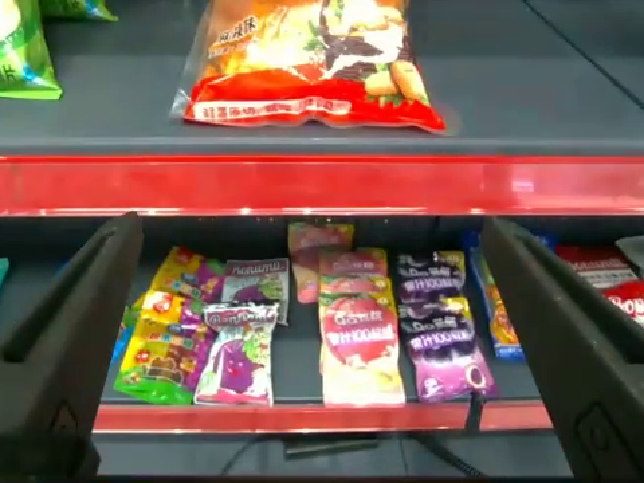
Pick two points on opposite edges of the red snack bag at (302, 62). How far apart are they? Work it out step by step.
Physical span: about 15.5 cm
Endpoints: (190, 59), (416, 66)
Span in pixels = sqrt((416 - 190)^2 + (66 - 59)^2) = 226 px
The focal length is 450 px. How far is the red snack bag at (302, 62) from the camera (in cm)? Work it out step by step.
Depth = focal length * physical span / span in pixels = 450 * 15.5 / 226 = 30.9 cm
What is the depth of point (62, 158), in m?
0.282
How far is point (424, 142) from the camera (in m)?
0.286
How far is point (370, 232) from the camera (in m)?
0.757
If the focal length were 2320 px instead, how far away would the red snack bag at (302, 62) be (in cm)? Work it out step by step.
Depth = focal length * physical span / span in pixels = 2320 * 15.5 / 226 = 159.1 cm
